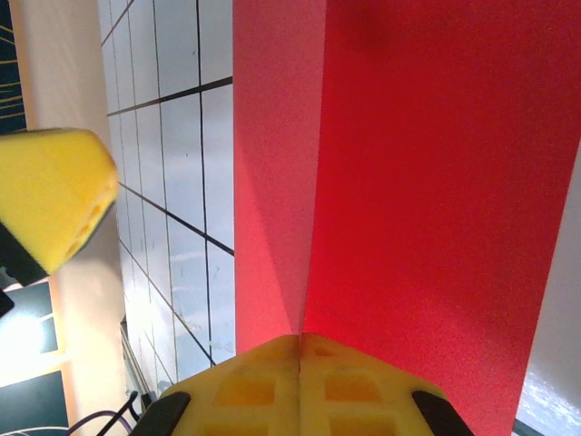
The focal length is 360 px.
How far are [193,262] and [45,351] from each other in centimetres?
56.0

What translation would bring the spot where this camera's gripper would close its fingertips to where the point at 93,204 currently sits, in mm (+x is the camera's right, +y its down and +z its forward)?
(-72, -40, 33)

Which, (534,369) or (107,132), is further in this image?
(107,132)

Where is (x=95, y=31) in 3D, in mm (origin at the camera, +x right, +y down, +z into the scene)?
(-326, -320, 596)

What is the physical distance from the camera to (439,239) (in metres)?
0.100

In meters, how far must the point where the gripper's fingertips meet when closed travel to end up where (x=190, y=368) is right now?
0.275

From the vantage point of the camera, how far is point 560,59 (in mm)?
73

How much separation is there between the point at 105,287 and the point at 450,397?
70.9 cm

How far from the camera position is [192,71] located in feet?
0.792

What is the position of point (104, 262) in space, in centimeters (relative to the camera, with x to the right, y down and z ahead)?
(-35.0, 7.6, 67.3)

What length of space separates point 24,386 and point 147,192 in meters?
0.527

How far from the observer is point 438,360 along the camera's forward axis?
105 millimetres

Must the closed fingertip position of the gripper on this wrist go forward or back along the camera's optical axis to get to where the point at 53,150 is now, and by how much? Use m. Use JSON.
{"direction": "forward", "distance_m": 0.025}

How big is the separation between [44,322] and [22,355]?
0.065 m

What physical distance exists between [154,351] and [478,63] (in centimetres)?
48.1

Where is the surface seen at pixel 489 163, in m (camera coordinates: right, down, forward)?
(0.049, -0.014, 0.087)

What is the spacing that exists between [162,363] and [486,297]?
426 millimetres

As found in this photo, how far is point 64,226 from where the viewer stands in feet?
0.407

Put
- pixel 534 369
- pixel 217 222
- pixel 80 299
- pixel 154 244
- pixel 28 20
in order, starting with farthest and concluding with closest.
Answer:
pixel 80 299
pixel 28 20
pixel 154 244
pixel 217 222
pixel 534 369

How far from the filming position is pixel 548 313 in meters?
0.080

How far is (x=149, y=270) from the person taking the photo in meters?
0.430

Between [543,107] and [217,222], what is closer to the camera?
[543,107]

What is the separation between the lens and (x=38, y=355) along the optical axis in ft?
2.118

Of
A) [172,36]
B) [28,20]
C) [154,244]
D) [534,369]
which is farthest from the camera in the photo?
[28,20]

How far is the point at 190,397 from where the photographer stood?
63 mm

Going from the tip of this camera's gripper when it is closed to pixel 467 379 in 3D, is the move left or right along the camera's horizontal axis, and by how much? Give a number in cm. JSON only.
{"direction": "right", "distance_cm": 4.7}
